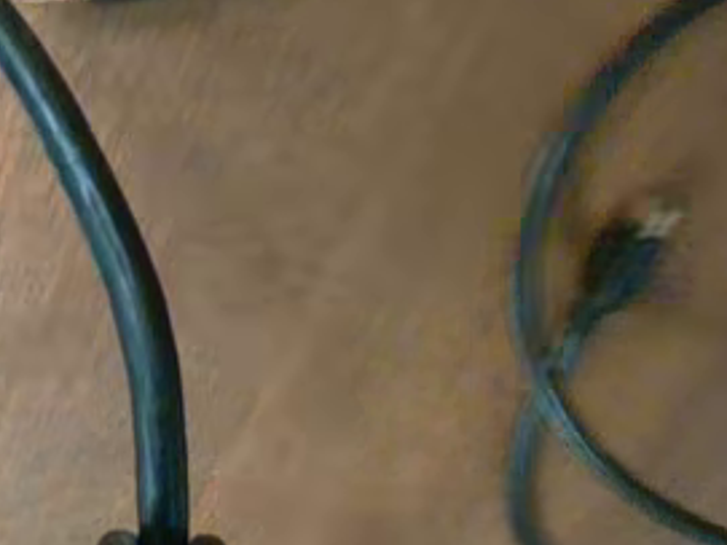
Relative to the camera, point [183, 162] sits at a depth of 7 inches.
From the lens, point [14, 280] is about 7 inches away.
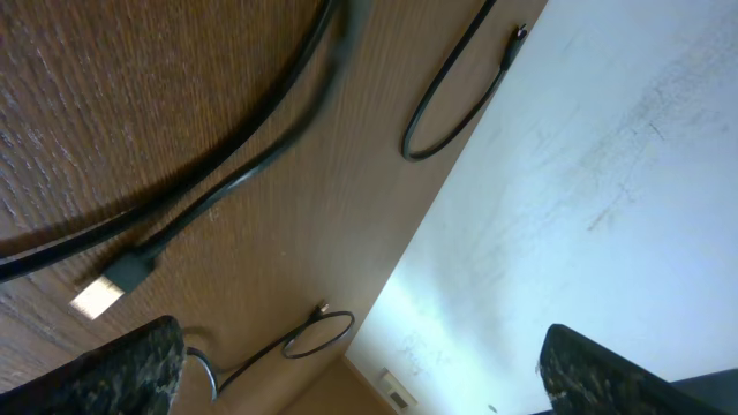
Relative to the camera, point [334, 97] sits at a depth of 8 inches.
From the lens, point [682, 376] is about 17 inches away.
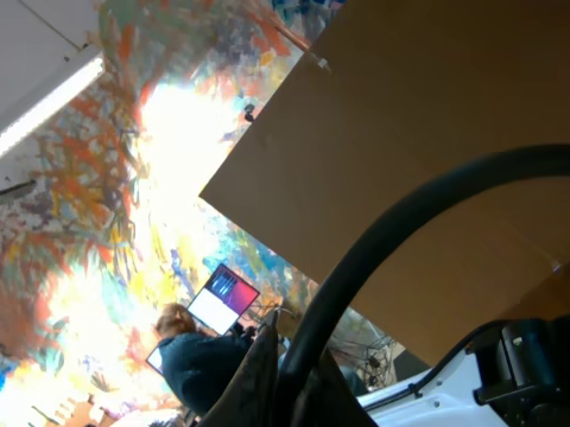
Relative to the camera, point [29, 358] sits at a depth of 136 inches.
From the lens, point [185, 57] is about 97 inches away.
